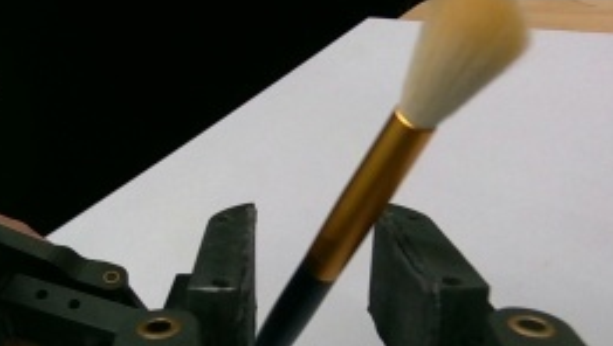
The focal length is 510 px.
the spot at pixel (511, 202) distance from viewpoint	11.9 inches
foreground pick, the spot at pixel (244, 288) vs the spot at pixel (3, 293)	the spot at pixel (244, 288)
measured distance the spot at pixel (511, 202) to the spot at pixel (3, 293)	10.4 inches
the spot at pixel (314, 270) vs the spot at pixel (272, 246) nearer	the spot at pixel (314, 270)
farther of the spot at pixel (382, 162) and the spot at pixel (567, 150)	the spot at pixel (567, 150)
